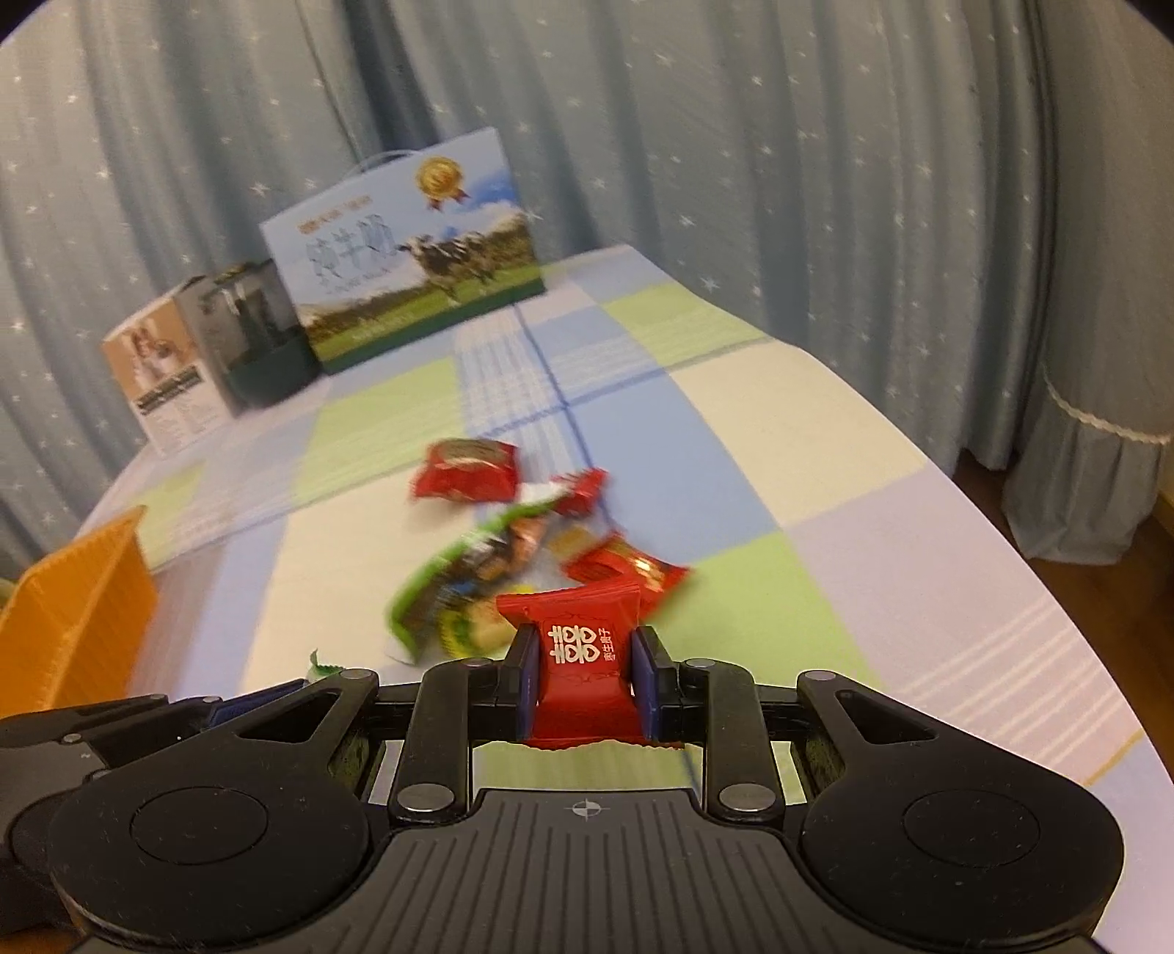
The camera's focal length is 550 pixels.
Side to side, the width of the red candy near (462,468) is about 3.7 cm.
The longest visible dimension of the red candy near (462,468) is 5.7 cm.
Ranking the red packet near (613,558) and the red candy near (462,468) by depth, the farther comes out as the red candy.
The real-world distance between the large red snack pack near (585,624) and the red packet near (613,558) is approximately 9.8 cm.
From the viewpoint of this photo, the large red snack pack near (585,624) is 14.1 cm away.
